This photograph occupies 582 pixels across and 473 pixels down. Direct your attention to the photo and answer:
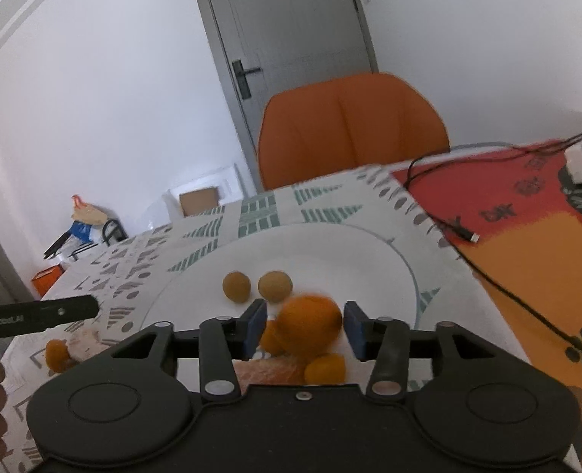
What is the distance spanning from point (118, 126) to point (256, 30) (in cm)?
100.4

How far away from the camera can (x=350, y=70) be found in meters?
1.394

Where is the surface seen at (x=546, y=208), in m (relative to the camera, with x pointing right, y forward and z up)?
(0.300, 0.233, 0.034)

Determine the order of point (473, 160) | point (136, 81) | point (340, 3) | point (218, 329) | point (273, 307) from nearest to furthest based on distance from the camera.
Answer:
point (218, 329), point (273, 307), point (473, 160), point (340, 3), point (136, 81)

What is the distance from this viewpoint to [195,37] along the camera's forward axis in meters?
1.242

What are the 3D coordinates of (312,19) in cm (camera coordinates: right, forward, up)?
(10.2, 123.8, 120.7)

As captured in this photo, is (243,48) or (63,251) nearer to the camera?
(243,48)

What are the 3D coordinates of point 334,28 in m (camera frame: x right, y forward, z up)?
(0.232, 1.268, 1.168)

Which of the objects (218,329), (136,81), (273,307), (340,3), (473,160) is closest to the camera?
(218,329)

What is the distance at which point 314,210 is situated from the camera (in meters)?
0.360

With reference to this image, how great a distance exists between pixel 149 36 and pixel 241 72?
636 mm

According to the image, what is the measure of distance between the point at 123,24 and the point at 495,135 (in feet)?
6.447

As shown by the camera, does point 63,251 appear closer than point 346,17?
No

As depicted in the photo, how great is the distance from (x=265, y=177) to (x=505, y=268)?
52.1cm

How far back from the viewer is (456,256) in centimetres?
19.6

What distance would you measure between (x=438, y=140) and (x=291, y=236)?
0.537 meters

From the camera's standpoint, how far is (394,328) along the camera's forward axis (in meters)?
0.087

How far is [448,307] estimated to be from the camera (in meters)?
0.170

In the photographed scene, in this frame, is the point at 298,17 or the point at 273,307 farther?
the point at 298,17

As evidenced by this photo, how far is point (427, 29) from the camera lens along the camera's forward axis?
0.773 metres

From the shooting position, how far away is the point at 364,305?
0.187 m

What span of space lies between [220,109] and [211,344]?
5.324ft

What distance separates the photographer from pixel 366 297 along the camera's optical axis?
0.622 ft
